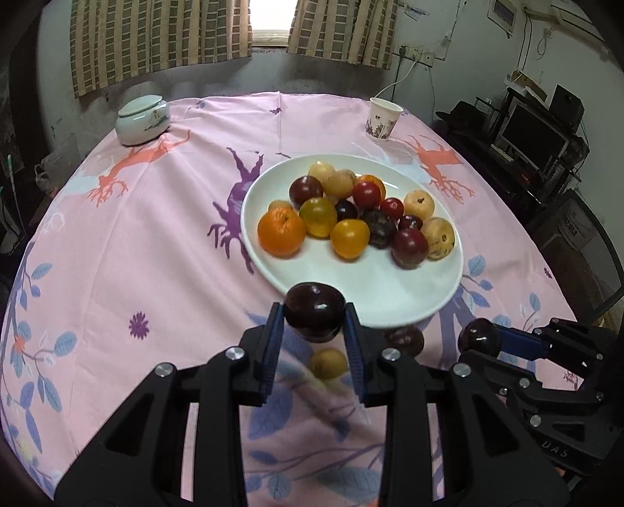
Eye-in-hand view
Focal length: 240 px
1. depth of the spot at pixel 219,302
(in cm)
Maybe 20.1 cm.
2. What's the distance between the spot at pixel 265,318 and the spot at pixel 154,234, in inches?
It comes to 6.7 in.
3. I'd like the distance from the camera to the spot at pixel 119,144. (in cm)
It's roughly 37.4 cm from the lens.
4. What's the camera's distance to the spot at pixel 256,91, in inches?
It's 36.7 in away.
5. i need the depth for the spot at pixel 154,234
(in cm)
Close to 24.0 cm.
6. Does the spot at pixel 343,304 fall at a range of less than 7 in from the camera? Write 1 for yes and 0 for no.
1
